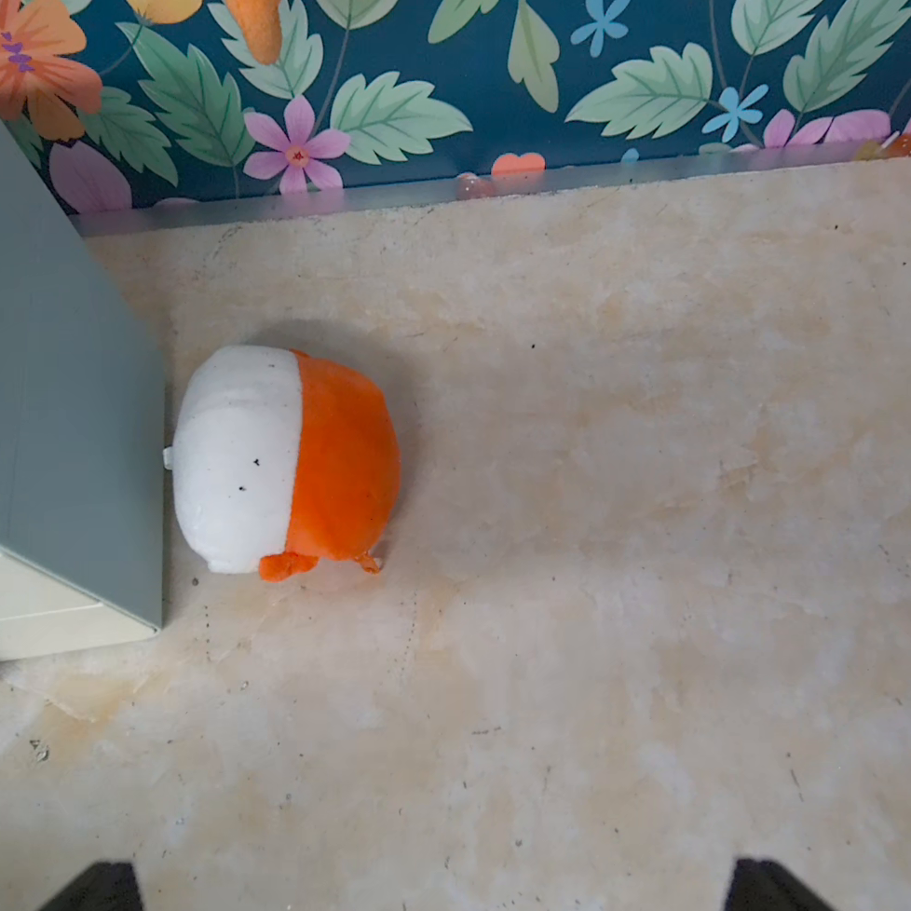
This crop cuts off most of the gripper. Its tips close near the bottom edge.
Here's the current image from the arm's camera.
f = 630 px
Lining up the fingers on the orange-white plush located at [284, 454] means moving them 47 mm to the left and 10 mm up.
